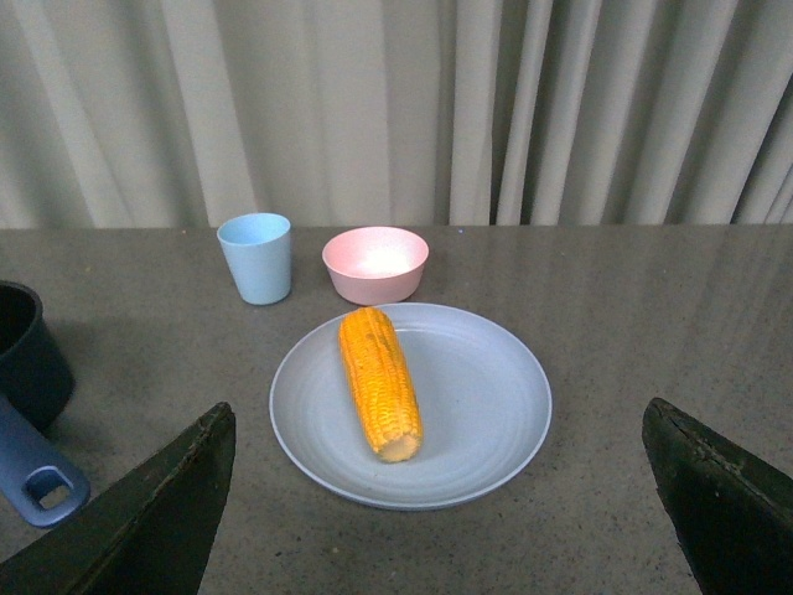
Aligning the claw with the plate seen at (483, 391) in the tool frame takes 0.065 m right and 0.205 m down.
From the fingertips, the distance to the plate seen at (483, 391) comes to 0.331 m.
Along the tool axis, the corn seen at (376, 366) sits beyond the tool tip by 0.231 m.
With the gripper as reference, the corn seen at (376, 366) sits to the left.
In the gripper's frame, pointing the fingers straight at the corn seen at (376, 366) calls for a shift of 0.025 m left and 0.164 m down.
